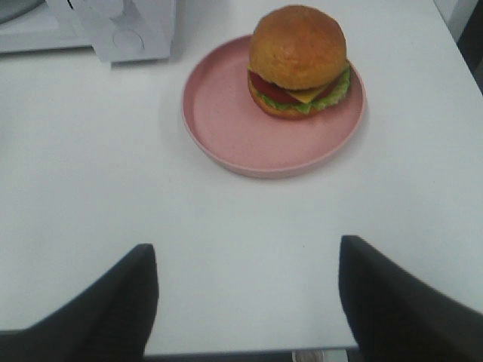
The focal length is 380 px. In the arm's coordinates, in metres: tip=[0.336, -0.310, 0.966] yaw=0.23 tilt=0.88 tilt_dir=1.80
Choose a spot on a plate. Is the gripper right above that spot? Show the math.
Plate: pixel (226, 121)
Going straight down, the gripper lands at: (234, 339)
Error right in the picture ≈ -0.010 m
Error up in the picture ≈ 0.237 m
Picture right, in the arm's axes = (cos(yaw), sin(yaw)) = (cos(0.23), sin(0.23)) = (0.974, 0.228)
Picture up, in the arm's axes = (-sin(yaw), cos(yaw)) = (-0.228, 0.974)
Move = error right · picture right + error up · picture up = -0.010 · (0.974, 0.228) + 0.237 · (-0.228, 0.974) = (-0.064, 0.229) m
Target = tip + move = (0.336, -0.310) + (-0.064, 0.229) = (0.272, -0.081) m
Length of the move = √((-0.064)² + 0.229²) = 0.238 m
Lined up (within 0.02 m)? 0.238 ≥ 0.02, so no
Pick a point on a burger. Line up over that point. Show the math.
Burger: pixel (299, 60)
Going straight down, the gripper lands at: (234, 339)
Error right in the picture ≈ 0.063 m
Error up in the picture ≈ 0.247 m
Picture right, in the arm's axes = (cos(yaw), sin(yaw)) = (cos(0.23), sin(0.23)) = (0.974, 0.228)
Picture up, in the arm's axes = (-sin(yaw), cos(yaw)) = (-0.228, 0.974)
Move = error right · picture right + error up · picture up = 0.063 · (0.974, 0.228) + 0.247 · (-0.228, 0.974) = (0.005, 0.255) m
Target = tip + move = (0.336, -0.310) + (0.005, 0.255) = (0.341, -0.055) m
Length of the move = √(0.005² + 0.255²) = 0.255 m
Already lined up (within 0.02 m)? 0.255 ≥ 0.02, so no
